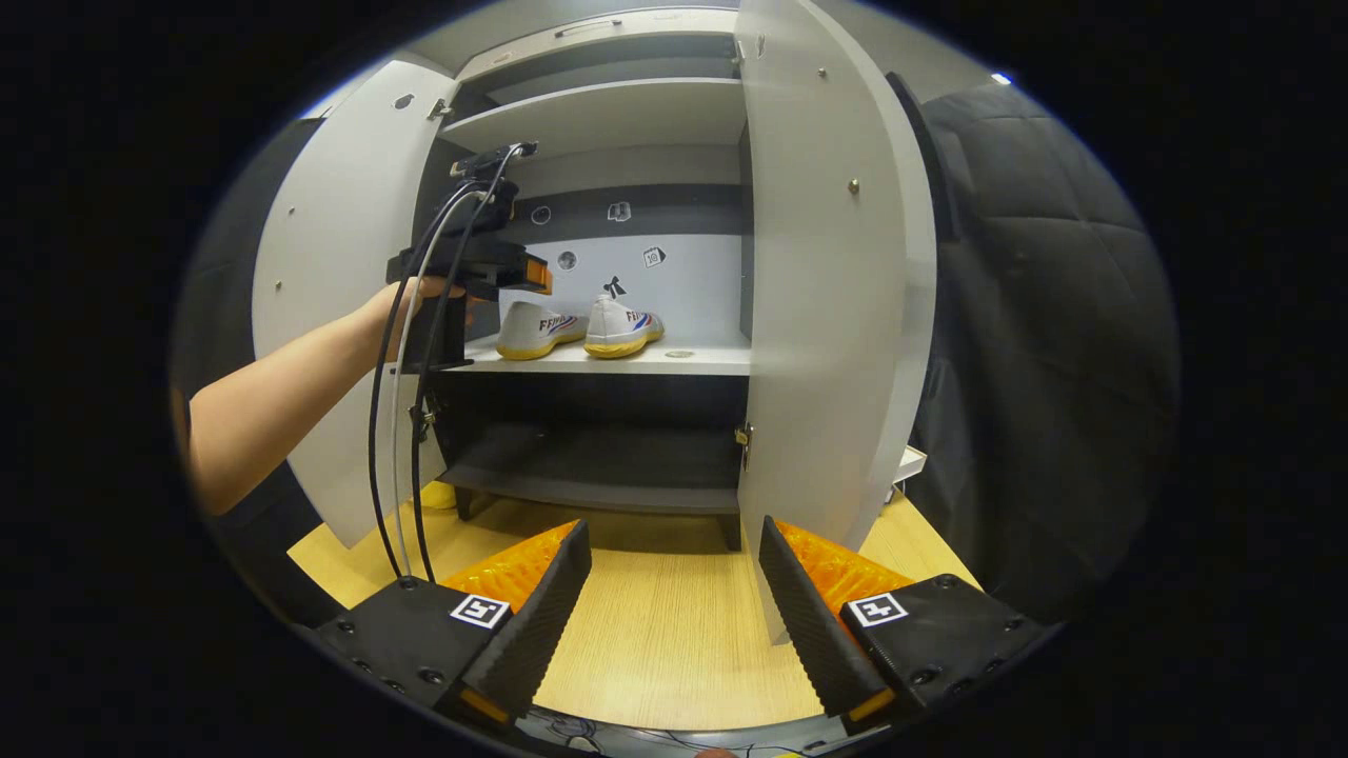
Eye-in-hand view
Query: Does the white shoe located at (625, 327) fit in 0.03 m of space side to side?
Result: No
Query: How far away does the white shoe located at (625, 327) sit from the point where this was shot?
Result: It's roughly 363 mm from the lens.
